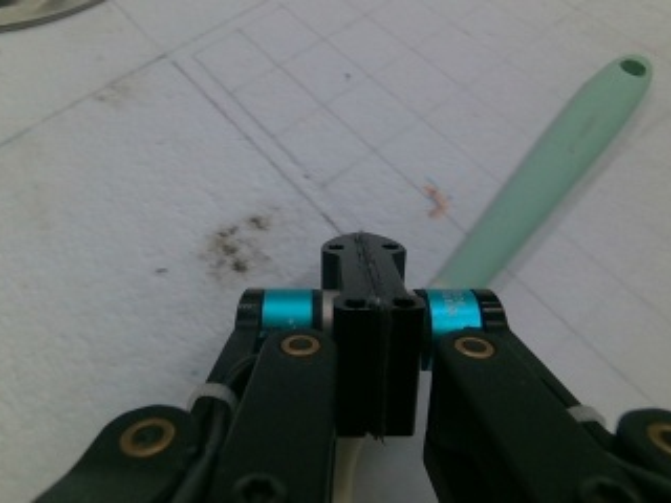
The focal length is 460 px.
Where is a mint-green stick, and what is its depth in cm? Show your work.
Location: (581, 130)
Edges: (525, 161), (564, 193)
Size in pixels = √((564 − 525)² + (193 − 161)²) = 50 px
Actual size ≈ 1.4 cm
Distance = focal length × actual size ÷ size in pixels = 460 × 1.4 ÷ 50 = 12.9 cm
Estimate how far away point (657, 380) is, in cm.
10.5
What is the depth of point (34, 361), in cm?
11.4
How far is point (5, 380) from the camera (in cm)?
11.2
